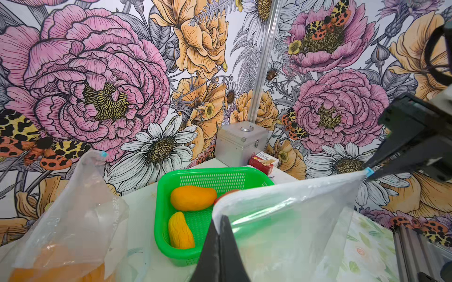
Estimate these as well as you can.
Prompt: Determine whether the green basket or the yellow mango at (190, 198) is closer to the camera. Answer in JSON.
Response: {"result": "yellow mango"}

Prompt: Need the yellow mango at (190, 198)'s length. In inches, please. Answer in JSON.
Response: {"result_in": 5.7}

